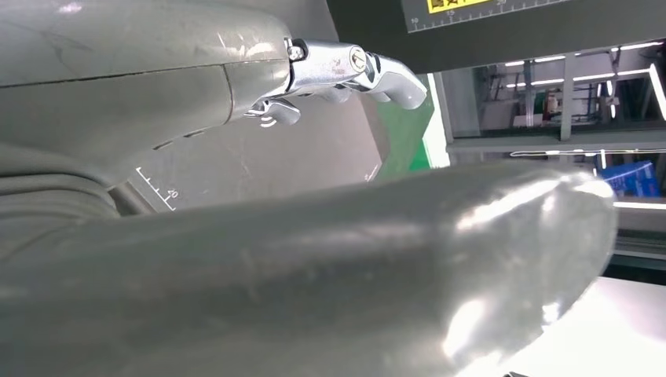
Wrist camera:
Input: Estimate how far from the lens the point at (375, 46) is. Answer in m.
Output: 0.415
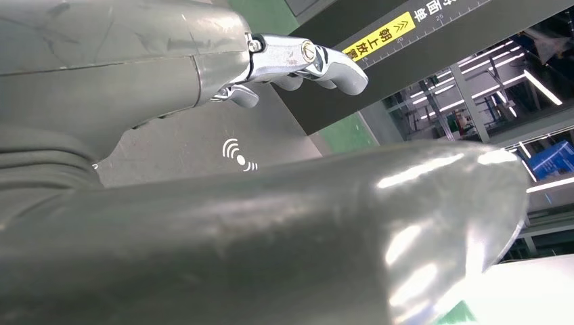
Input: Estimate how far from the lens the point at (347, 47) is. Answer in m.
Output: 0.397
